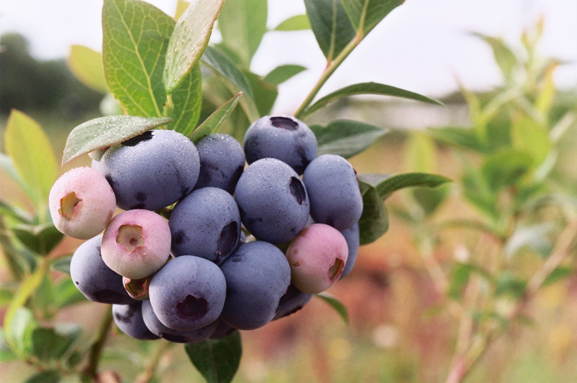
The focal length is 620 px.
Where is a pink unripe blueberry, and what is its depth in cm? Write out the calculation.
Position in the image: (81, 203)
Endpoints: (78, 239), (84, 167)
Span in the image = sqrt((84 - 78)^2 + (239 - 167)^2) = 72 px
True span: about 1.1 cm
Depth = focal length * true span / span in the image = 620 * 1.1 / 72 = 9.5 cm
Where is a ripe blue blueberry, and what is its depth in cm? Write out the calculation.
Position in the image: (151, 170)
Endpoints: (107, 179), (197, 158)
Span in the image = sqrt((197 - 107)^2 + (179 - 158)^2) = 92 px
True span: about 1.5 cm
Depth = focal length * true span / span in the image = 620 * 1.5 / 92 = 10.1 cm
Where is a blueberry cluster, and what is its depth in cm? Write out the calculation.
Position in the image: (210, 229)
Endpoints: (58, 229), (360, 210)
Span in the image = sqrt((360 - 58)^2 + (229 - 210)^2) = 303 px
True span: about 5.2 cm
Depth = focal length * true span / span in the image = 620 * 5.2 / 303 = 10.6 cm
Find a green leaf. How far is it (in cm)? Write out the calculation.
Position in the image: (368, 91)
Endpoints: (304, 111), (442, 102)
Span in the image = sqrt((442 - 304)^2 + (111 - 102)^2) = 138 px
True span: about 2.8 cm
Depth = focal length * true span / span in the image = 620 * 2.8 / 138 = 12.6 cm
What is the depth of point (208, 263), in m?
0.10
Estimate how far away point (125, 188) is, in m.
0.10
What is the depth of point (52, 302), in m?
0.19
